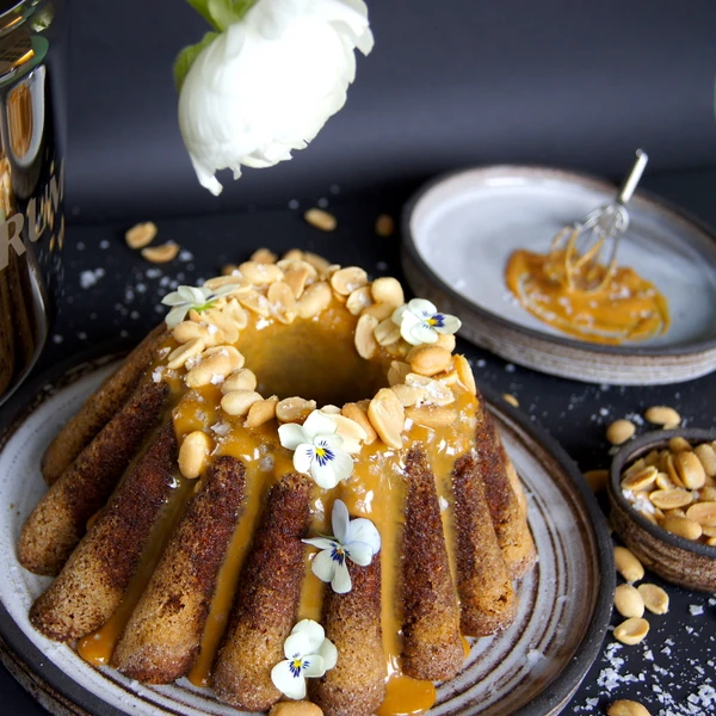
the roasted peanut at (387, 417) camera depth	20 in
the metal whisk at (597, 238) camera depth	32 in
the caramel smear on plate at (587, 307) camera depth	30 in
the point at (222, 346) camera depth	21 in
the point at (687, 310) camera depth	30 in
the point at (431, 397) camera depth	21 in
